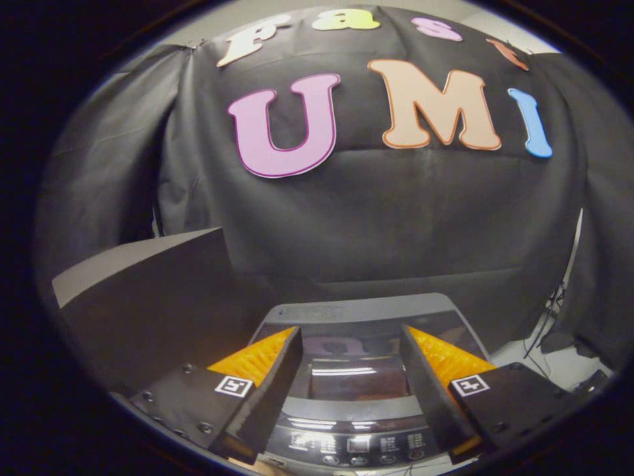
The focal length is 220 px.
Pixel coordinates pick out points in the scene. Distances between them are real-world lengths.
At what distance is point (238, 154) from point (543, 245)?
38.24 inches

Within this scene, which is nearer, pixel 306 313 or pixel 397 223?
pixel 306 313

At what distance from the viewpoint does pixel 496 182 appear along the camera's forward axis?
1.279 ft

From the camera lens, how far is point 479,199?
1.362 ft

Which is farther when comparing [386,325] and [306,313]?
[306,313]

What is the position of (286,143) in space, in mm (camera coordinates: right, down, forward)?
(-81, -256, 471)

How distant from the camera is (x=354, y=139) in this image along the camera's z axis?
0.426 meters

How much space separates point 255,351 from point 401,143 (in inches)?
18.48

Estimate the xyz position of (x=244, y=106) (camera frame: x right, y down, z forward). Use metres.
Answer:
(-0.213, -0.392, 0.447)

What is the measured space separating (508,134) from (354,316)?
0.647 metres

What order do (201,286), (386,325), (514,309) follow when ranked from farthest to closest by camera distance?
(514,309) > (386,325) > (201,286)

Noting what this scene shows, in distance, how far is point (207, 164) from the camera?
533 millimetres

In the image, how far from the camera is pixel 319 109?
409 millimetres

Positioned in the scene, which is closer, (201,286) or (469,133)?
(201,286)

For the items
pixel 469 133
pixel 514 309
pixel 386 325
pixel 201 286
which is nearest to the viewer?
pixel 201 286

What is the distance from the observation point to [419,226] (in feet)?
1.546

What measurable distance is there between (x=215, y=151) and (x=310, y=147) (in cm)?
28.3

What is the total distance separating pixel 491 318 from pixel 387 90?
845 mm

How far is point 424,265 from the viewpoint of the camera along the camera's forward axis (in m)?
0.501

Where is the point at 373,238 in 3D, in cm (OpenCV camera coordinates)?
(13.5, 0.2, 50.7)

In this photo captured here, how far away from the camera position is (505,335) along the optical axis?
0.534 meters

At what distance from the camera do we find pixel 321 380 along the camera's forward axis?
235mm

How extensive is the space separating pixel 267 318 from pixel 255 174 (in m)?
0.391
